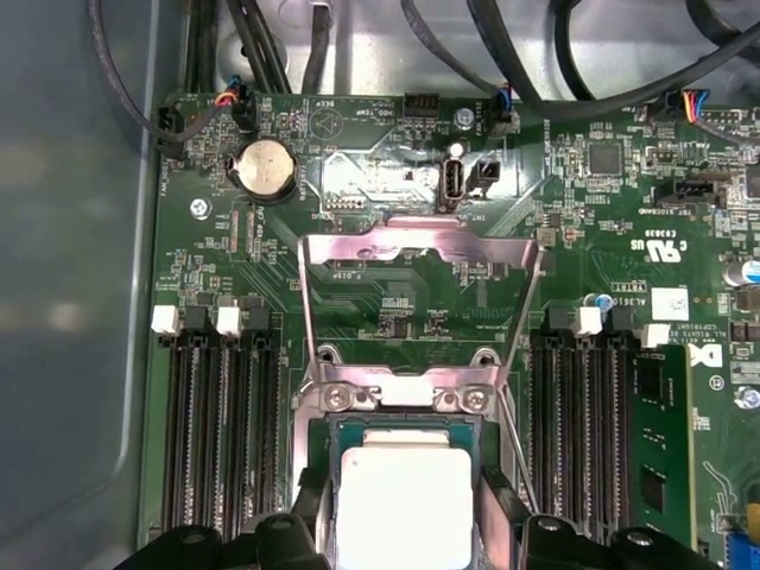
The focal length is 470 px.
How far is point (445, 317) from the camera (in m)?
0.166
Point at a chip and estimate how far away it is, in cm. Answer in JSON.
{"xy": [602, 154], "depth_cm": 17.1}
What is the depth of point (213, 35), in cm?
19.1
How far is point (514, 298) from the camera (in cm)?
16.7
